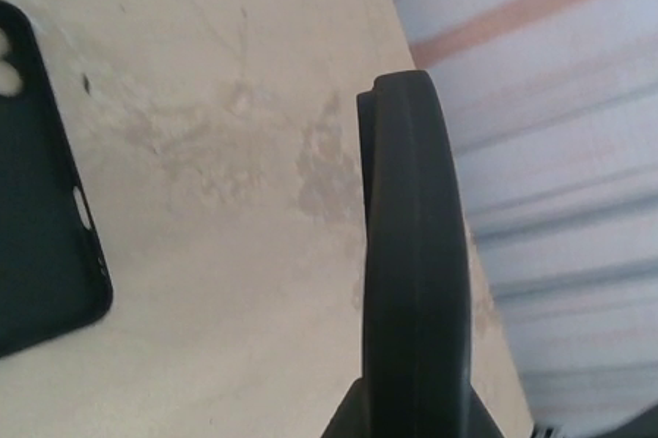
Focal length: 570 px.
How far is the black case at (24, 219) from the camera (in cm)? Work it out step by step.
True size ≈ 14.8 cm
Endpoints: (24, 16), (24, 347)
Apparent size = 347 - 16 = 331 px
Depth = focal length × true size / apparent size = 570 × 14.8 / 331 = 25.5 cm
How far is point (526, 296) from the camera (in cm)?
67.1
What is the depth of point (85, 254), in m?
0.262
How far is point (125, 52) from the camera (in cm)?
30.8
